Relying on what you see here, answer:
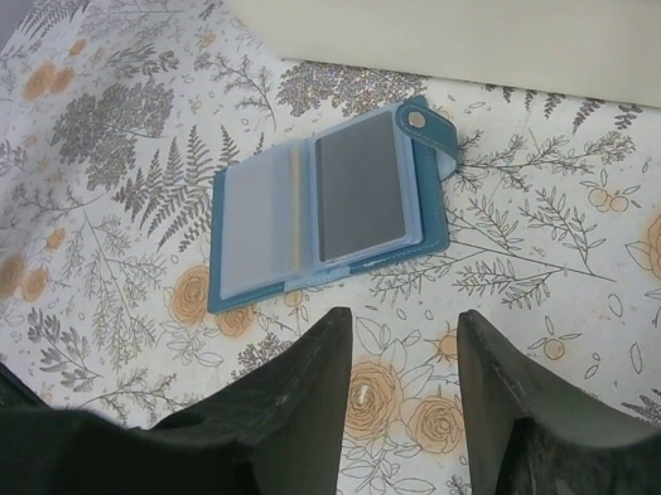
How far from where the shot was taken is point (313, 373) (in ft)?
0.321

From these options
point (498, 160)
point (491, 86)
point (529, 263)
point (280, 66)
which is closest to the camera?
point (529, 263)

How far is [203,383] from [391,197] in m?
0.159

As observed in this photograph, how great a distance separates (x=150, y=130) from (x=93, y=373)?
0.194m

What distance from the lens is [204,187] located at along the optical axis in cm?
40.3

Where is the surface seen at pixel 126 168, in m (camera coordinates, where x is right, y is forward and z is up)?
(-0.160, 0.462, 0.063)

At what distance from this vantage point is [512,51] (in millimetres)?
259

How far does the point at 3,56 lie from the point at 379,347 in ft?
1.998

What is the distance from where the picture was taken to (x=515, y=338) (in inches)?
9.75

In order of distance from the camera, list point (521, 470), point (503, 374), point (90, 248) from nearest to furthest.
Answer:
1. point (521, 470)
2. point (503, 374)
3. point (90, 248)

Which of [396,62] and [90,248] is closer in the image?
[396,62]

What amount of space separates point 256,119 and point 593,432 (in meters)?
0.366

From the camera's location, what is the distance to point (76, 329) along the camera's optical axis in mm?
420

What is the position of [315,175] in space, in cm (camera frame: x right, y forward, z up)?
(-0.8, 33.7, 4.4)

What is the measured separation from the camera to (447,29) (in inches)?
10.63

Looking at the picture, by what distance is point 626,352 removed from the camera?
219 mm

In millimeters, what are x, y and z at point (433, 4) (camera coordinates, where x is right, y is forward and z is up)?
(49, 257, 117)

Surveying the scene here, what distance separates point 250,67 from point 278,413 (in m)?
0.386

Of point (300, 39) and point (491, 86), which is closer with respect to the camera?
point (491, 86)

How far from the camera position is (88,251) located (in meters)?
0.448

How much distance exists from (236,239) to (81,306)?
152 mm

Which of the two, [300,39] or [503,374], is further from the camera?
[300,39]

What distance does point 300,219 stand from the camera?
33.0cm
